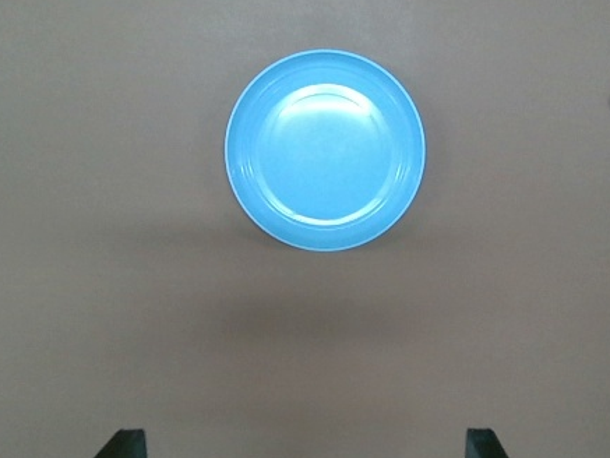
> What does the blue plate at pixel (324, 133) measure across? Tell me briefly.
The blue plate at pixel (324, 133): about 19.7 cm.
> What depth would a depth sensor at the camera report for the blue plate at pixel (324, 133)? Tell me briefly.
The camera is 54.5 cm from the blue plate at pixel (324, 133).
